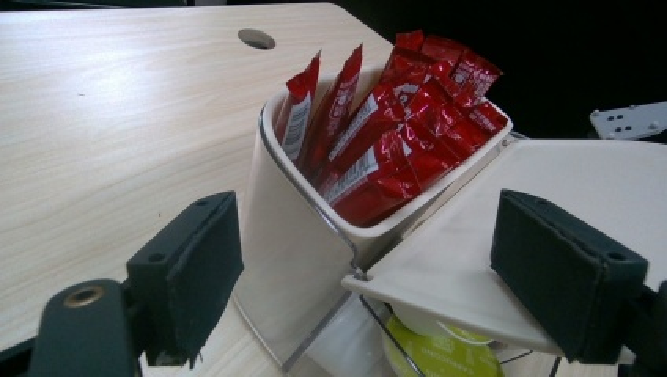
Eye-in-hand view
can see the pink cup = No.
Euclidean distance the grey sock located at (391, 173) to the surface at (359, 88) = Not visible.
